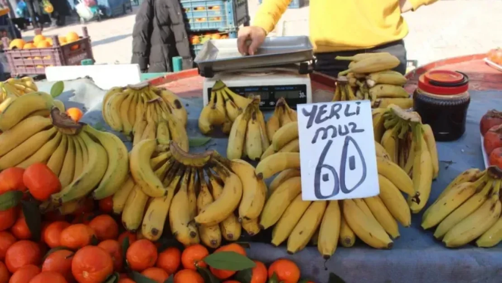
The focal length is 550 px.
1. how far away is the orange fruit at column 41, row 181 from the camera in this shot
114 centimetres
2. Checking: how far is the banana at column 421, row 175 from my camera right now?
127 centimetres
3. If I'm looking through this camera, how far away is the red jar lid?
143 centimetres
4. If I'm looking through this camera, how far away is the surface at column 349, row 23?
190 centimetres
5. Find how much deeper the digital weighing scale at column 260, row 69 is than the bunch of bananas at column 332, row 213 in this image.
53 centimetres
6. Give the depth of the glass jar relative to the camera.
146 centimetres
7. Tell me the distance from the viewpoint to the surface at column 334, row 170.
115 centimetres
